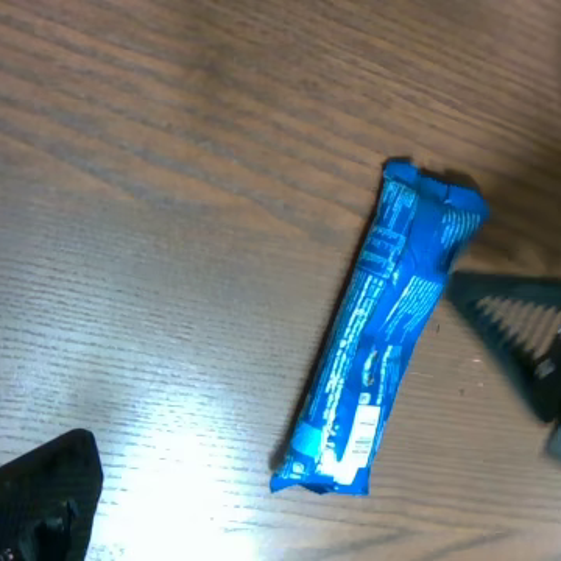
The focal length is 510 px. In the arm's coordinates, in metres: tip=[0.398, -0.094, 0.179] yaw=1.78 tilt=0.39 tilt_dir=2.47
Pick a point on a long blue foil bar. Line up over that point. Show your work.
Long blue foil bar: pixel (432, 212)
Going straight down, the gripper lands at: (227, 273)
Gap right in the picture ≈ 0.107 m
Gap up in the picture ≈ 0.033 m
Picture right, in the arm's axes = (cos(yaw), sin(yaw)) = (cos(1.78), sin(1.78)) = (-0.208, 0.978)
Picture up, in the arm's axes = (-sin(yaw), cos(yaw)) = (-0.978, -0.208)
Move = gap right × picture right + gap up × picture up = 0.107 × (-0.208, 0.978) + 0.033 × (-0.978, -0.208) = (-0.055, 0.098) m
Target = tip + move = (0.398, -0.094) + (-0.055, 0.098) = (0.343, 0.004) m
Distance to move = √((-0.055)² + 0.098²) = 0.112 m
Lined up to begin with (within 0.02 m)? 0.112 ≥ 0.02, so no
